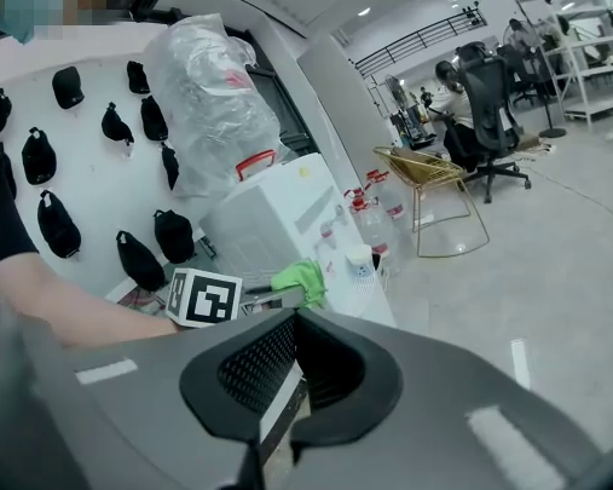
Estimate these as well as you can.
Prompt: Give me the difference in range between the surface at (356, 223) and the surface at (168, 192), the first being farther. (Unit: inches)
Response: 12.0 in

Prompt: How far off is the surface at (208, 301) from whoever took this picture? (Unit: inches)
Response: 7.4 in

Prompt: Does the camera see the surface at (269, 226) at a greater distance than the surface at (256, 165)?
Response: nope

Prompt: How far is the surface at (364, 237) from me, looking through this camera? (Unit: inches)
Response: 39.7 in

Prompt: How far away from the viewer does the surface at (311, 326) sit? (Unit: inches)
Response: 3.7 in

